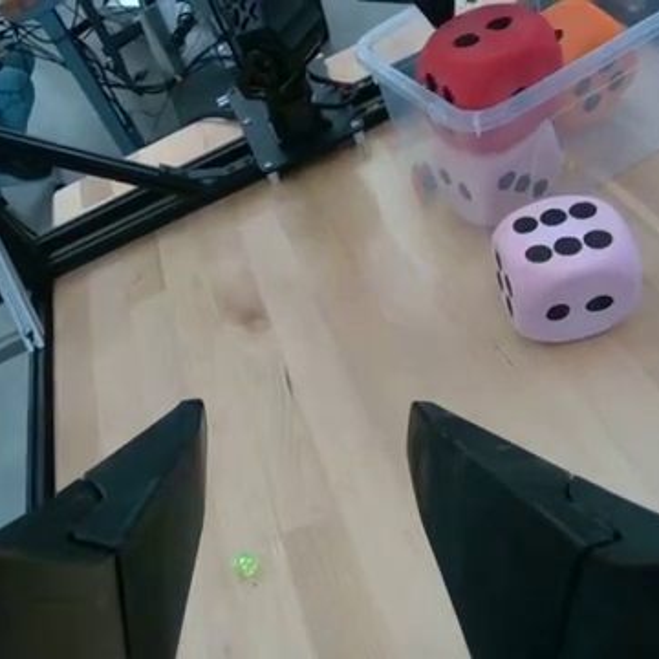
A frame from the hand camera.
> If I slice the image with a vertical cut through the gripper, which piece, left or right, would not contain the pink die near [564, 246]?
Left
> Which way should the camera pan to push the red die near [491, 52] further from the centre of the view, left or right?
Left
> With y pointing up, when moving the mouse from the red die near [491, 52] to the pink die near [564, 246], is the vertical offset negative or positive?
Negative
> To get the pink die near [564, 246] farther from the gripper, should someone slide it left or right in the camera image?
Right
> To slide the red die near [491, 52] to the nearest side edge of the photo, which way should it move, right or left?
Right
